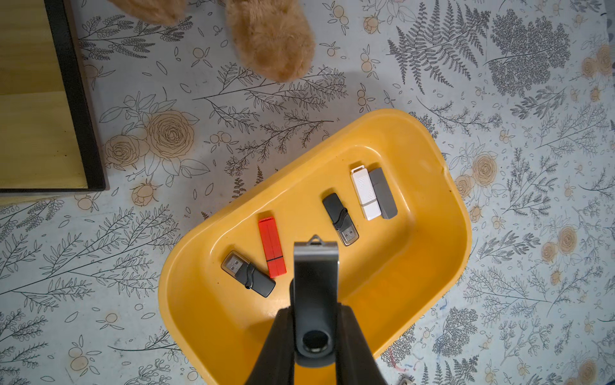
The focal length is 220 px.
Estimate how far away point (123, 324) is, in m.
0.196
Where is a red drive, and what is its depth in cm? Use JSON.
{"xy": [267, 227], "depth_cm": 21.1}
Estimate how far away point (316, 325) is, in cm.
8.0
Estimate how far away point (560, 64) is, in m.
0.308
